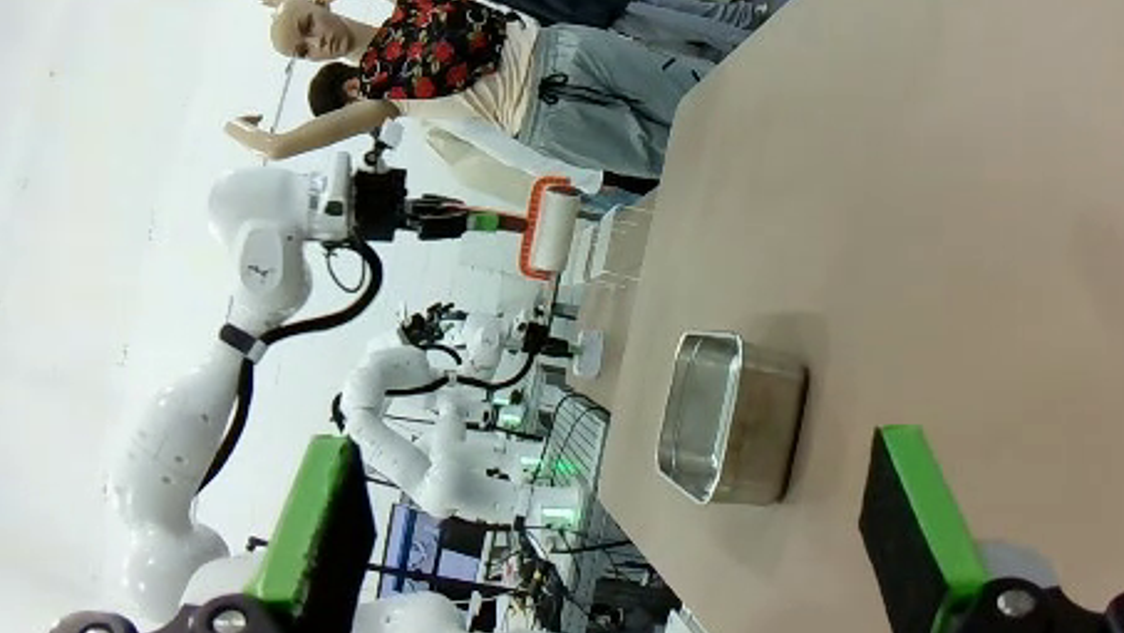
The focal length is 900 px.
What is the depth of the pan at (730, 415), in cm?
63.1
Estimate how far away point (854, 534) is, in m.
0.51
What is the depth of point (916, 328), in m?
0.50
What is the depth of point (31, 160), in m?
3.73
